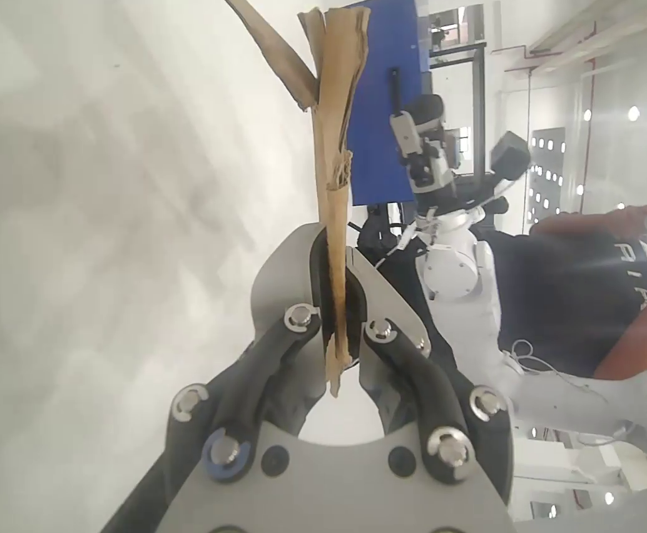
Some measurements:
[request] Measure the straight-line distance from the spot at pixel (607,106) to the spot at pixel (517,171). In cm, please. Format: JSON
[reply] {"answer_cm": 766.3}
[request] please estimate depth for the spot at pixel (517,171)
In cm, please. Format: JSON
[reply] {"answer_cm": 30.6}
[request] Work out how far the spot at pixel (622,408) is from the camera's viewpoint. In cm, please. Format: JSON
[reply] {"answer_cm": 39.4}
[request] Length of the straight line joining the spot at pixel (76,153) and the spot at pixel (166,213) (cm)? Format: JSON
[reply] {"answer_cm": 6.1}
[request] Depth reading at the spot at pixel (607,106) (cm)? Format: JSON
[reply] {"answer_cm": 500.7}
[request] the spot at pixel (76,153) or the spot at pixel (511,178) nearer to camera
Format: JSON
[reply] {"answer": "spot at pixel (76,153)"}
